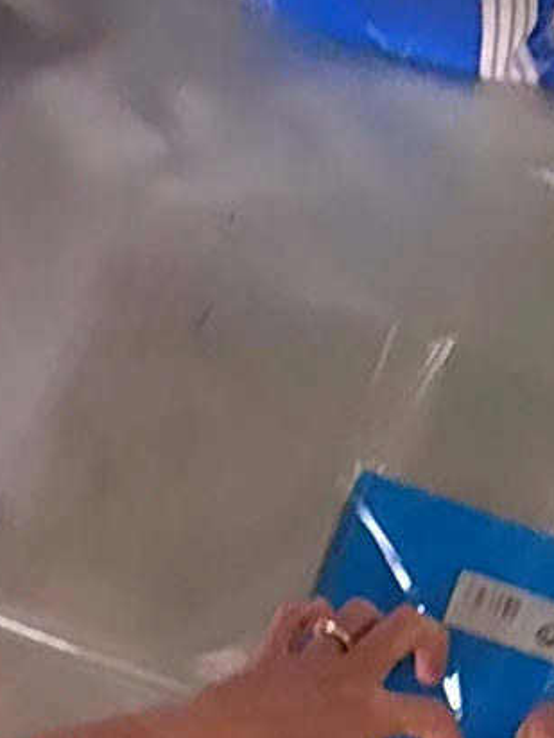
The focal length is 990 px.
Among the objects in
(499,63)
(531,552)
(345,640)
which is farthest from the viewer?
(499,63)

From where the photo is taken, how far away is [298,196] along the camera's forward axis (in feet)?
2.021

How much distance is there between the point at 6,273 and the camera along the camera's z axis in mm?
611

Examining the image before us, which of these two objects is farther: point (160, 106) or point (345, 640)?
point (160, 106)

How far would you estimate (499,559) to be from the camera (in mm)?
466

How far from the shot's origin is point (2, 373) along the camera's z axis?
0.590 m

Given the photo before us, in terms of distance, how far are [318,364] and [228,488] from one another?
85 millimetres

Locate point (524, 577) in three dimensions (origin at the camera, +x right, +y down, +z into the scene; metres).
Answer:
(0.118, 0.098, 0.459)

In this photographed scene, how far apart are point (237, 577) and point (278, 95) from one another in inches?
11.31

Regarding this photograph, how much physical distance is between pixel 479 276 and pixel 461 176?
67 mm

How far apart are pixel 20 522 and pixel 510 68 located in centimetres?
37.4

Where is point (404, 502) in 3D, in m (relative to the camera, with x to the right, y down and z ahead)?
(0.062, 0.064, 0.480)

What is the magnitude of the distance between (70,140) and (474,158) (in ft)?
0.753

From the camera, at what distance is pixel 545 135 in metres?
0.603

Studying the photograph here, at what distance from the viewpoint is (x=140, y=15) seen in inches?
26.02

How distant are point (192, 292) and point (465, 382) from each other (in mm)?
160

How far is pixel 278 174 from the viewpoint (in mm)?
622

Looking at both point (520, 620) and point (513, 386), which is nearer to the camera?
point (520, 620)

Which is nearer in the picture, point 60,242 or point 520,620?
point 520,620

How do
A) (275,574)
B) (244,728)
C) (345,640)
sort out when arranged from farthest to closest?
(275,574) > (345,640) > (244,728)

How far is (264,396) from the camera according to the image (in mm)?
565

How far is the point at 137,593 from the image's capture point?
542mm

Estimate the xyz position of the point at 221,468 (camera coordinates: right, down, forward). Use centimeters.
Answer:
(-3.0, 5.5, 55.5)
